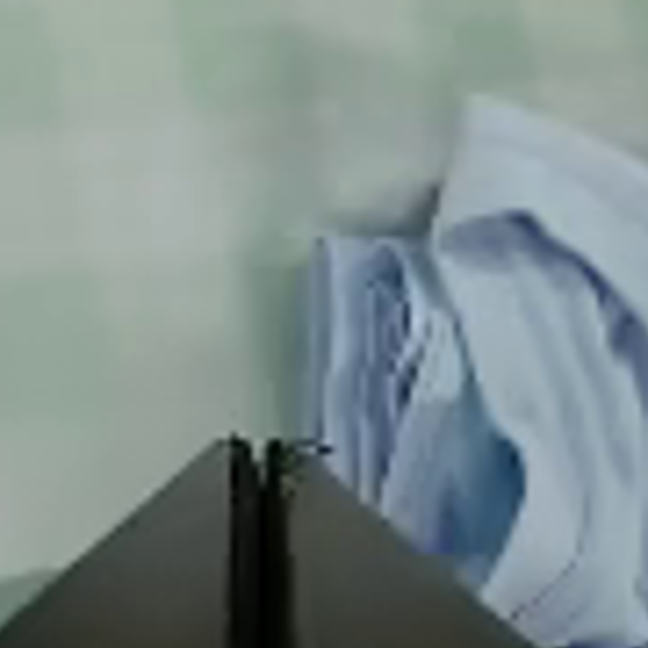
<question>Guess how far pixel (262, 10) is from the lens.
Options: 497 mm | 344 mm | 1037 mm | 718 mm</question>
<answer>497 mm</answer>
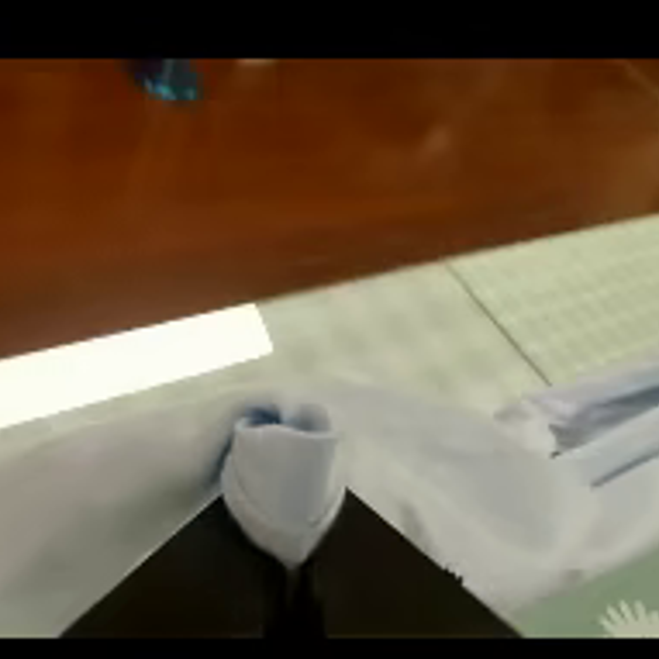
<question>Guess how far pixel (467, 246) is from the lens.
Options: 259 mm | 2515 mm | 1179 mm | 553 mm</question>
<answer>1179 mm</answer>
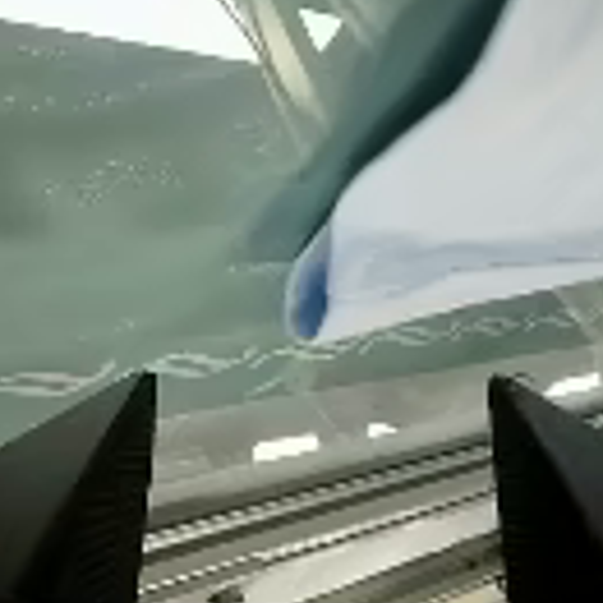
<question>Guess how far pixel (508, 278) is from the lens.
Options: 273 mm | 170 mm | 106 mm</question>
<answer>273 mm</answer>
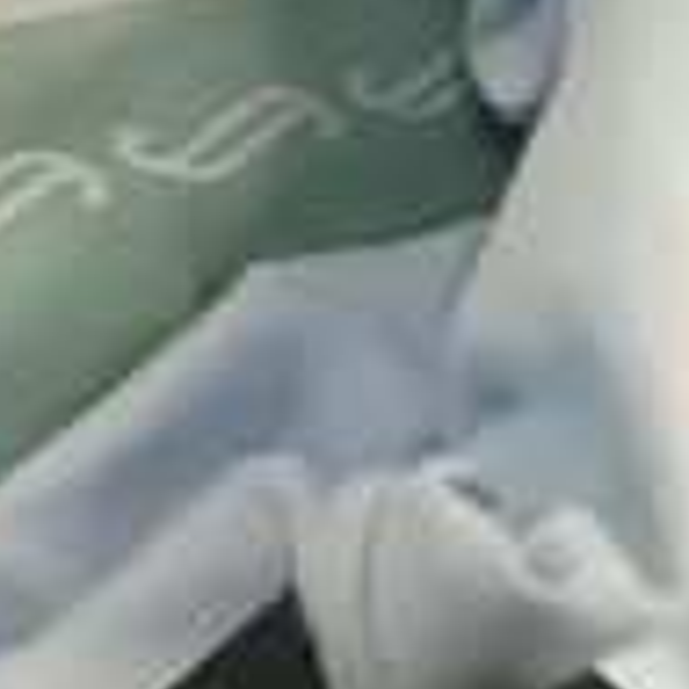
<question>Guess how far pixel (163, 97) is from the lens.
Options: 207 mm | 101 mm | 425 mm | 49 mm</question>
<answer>207 mm</answer>
